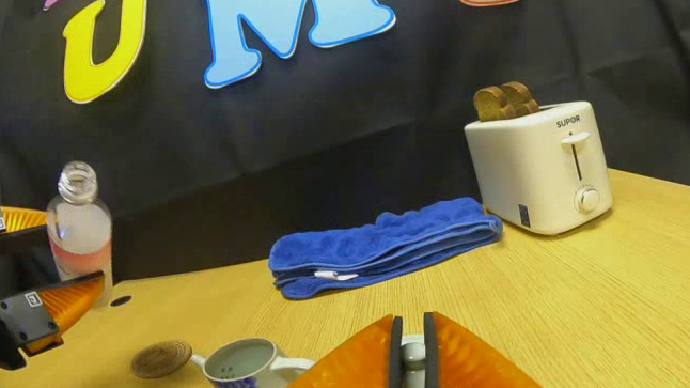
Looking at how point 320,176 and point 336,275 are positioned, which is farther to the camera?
point 320,176

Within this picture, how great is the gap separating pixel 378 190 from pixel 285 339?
0.361 metres

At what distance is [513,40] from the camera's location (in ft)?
1.770

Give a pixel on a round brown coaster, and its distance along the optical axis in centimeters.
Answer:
(161, 358), 30.4 centimeters

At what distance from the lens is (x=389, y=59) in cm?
56.1

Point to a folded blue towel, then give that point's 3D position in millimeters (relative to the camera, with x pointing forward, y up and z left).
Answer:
(380, 245), at (459, -80, -47)

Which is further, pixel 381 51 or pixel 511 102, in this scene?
pixel 381 51

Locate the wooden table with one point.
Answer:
(685,311)

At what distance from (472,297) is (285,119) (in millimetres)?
459

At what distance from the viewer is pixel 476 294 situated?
11.82 inches

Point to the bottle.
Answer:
(79, 231)

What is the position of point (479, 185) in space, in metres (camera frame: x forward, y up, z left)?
(0.551, 0.015, -0.228)

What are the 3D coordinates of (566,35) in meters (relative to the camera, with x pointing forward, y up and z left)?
(0.522, 0.370, -0.443)

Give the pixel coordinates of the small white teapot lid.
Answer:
(413, 358)

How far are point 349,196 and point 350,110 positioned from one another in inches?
6.82

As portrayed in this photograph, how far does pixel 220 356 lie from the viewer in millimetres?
205

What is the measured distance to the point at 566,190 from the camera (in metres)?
0.328

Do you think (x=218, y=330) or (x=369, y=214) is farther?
(x=369, y=214)

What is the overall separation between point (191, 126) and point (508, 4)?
68.7 cm

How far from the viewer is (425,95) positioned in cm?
57.0

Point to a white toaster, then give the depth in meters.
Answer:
(540, 167), 0.334 meters

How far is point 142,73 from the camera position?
0.597 metres

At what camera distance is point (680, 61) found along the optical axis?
0.344m
